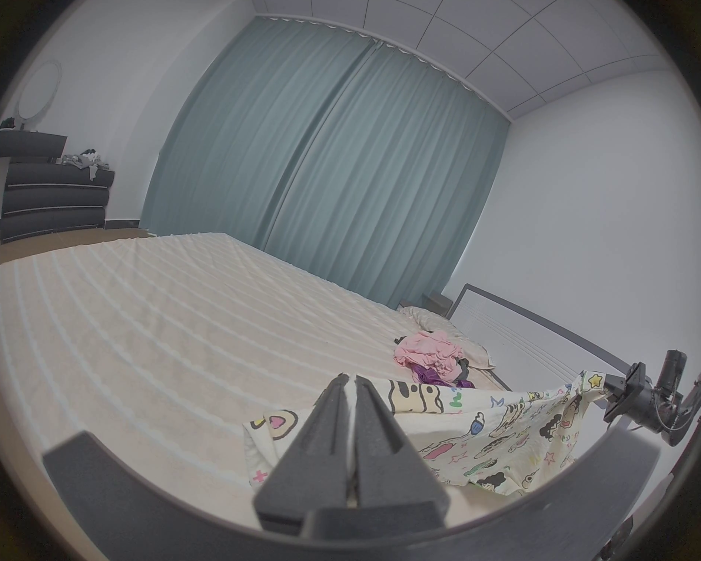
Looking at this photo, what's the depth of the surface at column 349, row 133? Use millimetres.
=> 1391 mm
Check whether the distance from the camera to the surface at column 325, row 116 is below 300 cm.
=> Yes
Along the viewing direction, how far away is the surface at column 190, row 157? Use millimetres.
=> 1273 mm
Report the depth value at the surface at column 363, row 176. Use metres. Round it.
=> 1.49 m
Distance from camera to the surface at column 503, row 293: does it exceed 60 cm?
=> Yes
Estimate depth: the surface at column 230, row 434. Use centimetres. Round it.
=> 21 cm
